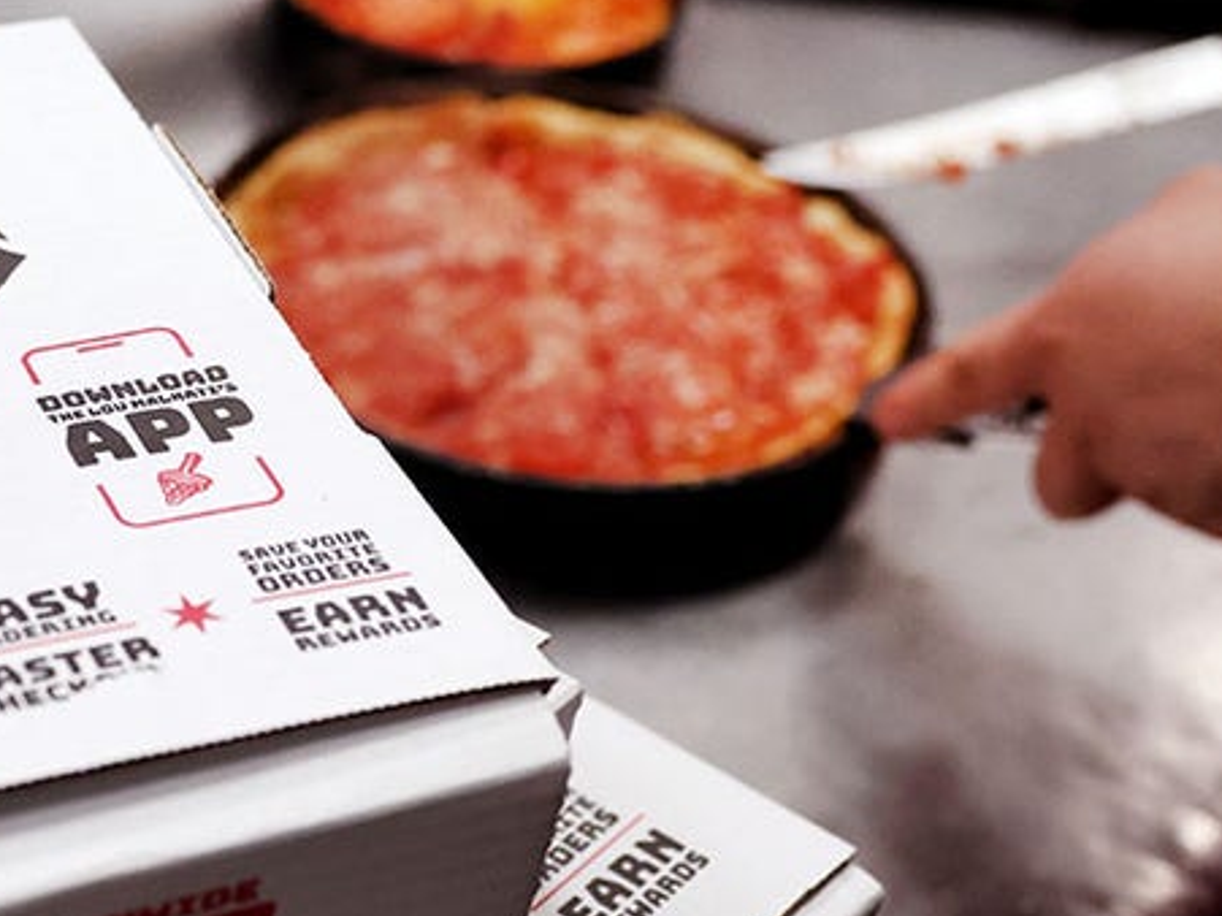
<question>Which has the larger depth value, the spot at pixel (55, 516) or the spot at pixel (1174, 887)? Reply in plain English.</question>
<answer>The spot at pixel (1174, 887) is more distant.</answer>
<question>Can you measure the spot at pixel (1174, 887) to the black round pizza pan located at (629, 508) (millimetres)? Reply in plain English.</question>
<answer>Estimated: 211mm.</answer>
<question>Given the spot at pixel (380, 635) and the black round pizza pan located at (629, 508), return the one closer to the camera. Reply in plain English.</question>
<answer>The spot at pixel (380, 635), by the look of it.</answer>
